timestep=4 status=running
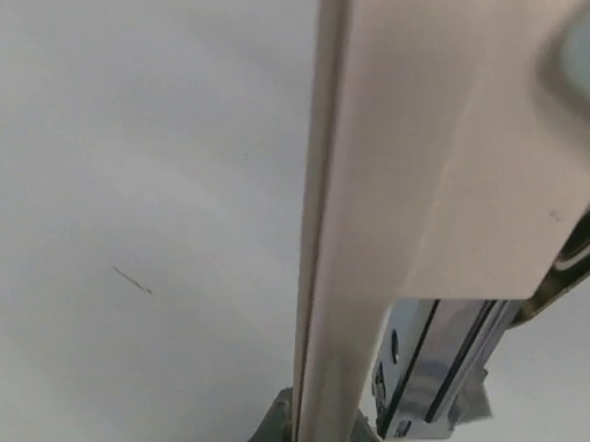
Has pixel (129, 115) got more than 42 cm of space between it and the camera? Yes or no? No.
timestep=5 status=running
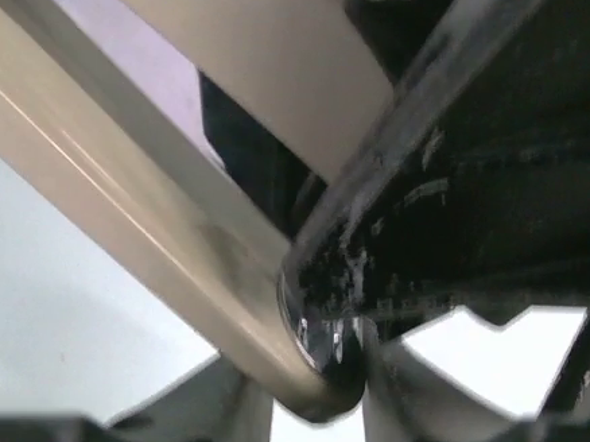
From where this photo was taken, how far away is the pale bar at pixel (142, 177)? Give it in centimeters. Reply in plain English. Close to 8.4 cm.
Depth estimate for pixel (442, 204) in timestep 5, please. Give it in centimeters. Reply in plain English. Approximately 6.7 cm.
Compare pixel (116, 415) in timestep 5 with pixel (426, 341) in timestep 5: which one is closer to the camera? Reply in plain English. Pixel (116, 415) in timestep 5 is closer to the camera.
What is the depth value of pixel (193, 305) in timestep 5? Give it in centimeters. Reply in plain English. Depth: 8.6 cm.
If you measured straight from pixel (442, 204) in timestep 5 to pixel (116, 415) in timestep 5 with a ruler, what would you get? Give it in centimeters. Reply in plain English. My estimate is 21.0 cm.
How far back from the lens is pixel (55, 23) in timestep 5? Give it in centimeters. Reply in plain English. Depth: 8.7 cm.
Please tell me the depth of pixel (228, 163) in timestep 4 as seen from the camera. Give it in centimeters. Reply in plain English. I'd estimate 24.2 cm.
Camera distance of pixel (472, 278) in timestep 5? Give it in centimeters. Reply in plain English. The depth is 7.3 cm.
